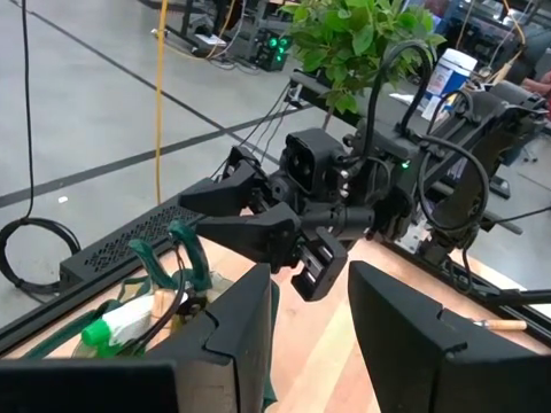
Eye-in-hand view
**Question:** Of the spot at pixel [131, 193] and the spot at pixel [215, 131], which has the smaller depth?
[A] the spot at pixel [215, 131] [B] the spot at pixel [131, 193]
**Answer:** B

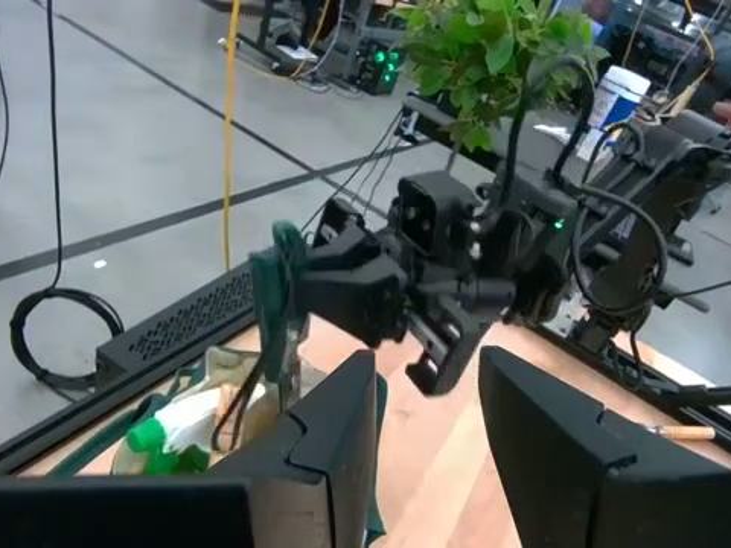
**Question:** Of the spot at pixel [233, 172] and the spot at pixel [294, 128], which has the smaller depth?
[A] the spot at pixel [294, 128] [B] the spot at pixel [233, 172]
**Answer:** B

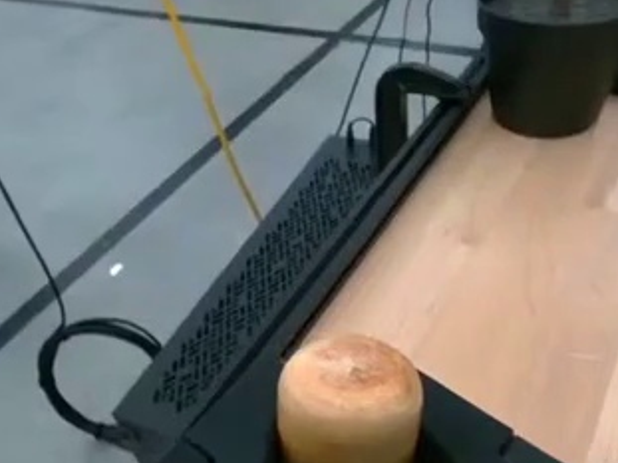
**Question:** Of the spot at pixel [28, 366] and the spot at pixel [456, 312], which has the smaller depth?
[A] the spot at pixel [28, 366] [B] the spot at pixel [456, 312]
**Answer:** B

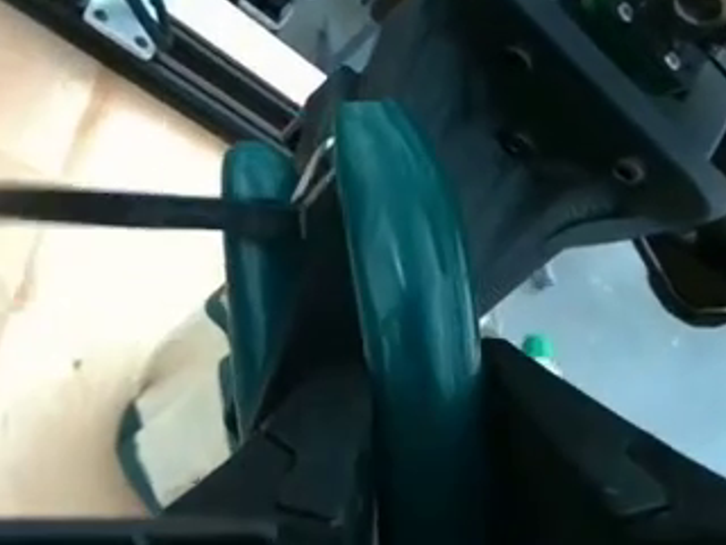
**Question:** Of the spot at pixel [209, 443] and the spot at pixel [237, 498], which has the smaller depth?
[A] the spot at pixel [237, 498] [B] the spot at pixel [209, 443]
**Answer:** A

